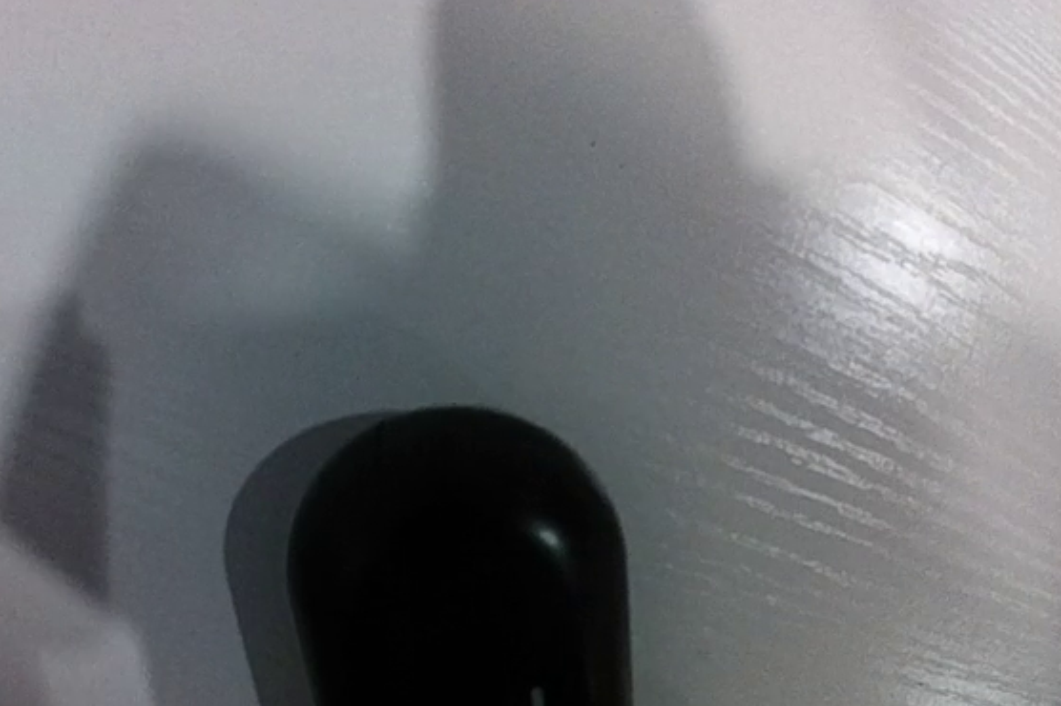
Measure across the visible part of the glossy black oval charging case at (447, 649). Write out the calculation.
True span: about 3.7 cm
Edges: (305, 655), (628, 642)
Apparent span = sqrt((628 - 305)^2 + (655 - 642)^2) = 323 px
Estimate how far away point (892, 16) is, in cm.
7.2
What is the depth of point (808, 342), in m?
0.081
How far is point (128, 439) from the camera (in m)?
0.084
